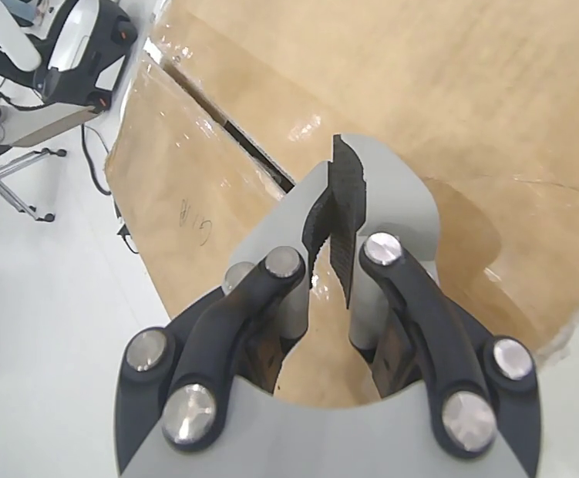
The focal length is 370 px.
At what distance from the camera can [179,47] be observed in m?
0.24

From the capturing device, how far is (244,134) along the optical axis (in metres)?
0.19

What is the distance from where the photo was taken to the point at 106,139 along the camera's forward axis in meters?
2.15

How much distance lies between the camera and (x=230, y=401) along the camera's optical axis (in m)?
0.07

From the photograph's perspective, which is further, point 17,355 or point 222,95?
point 17,355

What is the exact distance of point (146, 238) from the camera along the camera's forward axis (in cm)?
25.4

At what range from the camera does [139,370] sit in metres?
0.07

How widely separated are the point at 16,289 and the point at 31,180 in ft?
2.55

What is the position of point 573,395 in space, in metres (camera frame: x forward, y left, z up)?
(0.226, -0.177, -0.101)

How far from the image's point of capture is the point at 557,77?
0.10 meters

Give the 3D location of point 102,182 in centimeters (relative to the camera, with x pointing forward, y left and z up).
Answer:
(214.8, 103.6, 31.4)

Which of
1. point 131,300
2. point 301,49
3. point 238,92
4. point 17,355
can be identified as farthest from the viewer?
point 17,355

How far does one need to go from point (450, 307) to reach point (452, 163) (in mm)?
62

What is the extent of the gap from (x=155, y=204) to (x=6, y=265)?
3513 millimetres

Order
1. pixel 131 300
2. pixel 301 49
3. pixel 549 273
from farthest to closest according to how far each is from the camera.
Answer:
pixel 131 300
pixel 301 49
pixel 549 273

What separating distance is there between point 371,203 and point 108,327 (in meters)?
2.10

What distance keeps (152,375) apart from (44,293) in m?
2.90

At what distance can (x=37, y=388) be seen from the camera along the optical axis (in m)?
2.48

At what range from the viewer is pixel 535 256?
10.2 cm

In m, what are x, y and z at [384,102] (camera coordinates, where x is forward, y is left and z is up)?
(0.136, -0.036, 0.052)

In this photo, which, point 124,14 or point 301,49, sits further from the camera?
point 124,14
